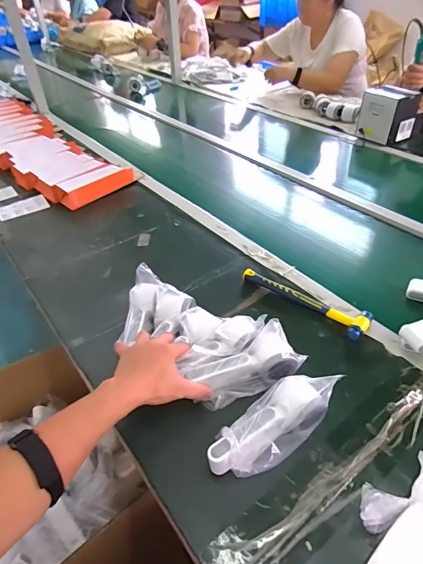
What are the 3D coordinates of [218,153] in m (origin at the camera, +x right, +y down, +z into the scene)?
(0.042, -0.740, 2.198)

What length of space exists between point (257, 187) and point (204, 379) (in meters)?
1.84

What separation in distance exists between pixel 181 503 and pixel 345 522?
0.19m

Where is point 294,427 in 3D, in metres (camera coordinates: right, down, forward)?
(0.105, 0.184, 0.481)

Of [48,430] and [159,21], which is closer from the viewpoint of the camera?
[48,430]

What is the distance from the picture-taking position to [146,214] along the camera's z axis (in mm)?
984

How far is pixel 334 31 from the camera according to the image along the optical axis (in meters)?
1.63

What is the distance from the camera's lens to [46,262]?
0.82 m

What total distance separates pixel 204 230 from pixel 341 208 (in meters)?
1.26

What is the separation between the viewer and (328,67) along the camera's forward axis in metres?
1.66

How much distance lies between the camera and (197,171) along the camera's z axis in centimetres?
223.3

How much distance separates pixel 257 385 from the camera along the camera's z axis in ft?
1.82

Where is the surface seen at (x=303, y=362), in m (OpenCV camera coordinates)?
(0.141, 0.123, 0.583)

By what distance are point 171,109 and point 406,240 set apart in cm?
170.5

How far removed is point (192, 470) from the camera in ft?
1.62

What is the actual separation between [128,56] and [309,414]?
101.48 inches

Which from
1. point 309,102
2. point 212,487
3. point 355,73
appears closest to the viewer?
point 212,487

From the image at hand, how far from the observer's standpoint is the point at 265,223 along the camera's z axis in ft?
4.67

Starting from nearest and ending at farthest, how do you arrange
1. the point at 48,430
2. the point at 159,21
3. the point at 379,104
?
the point at 48,430, the point at 379,104, the point at 159,21

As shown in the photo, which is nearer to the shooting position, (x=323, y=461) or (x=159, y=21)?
(x=323, y=461)

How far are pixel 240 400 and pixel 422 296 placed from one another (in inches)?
15.36

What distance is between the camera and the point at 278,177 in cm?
214.0

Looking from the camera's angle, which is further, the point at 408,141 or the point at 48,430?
the point at 408,141
